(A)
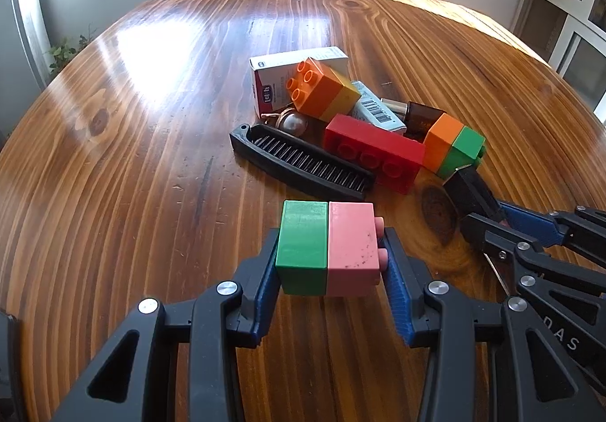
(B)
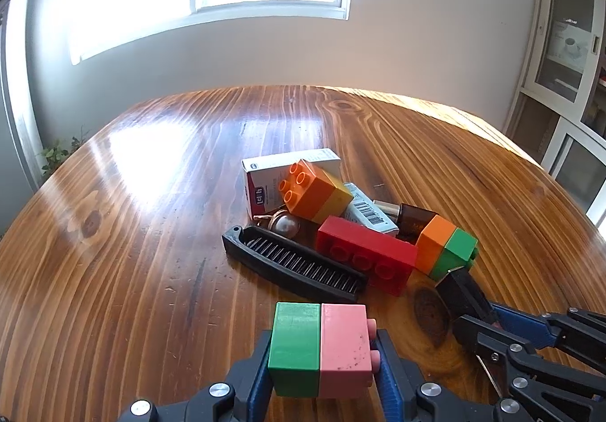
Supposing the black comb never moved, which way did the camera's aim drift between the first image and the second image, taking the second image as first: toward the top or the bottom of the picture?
The bottom

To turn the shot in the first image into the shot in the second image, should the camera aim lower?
No

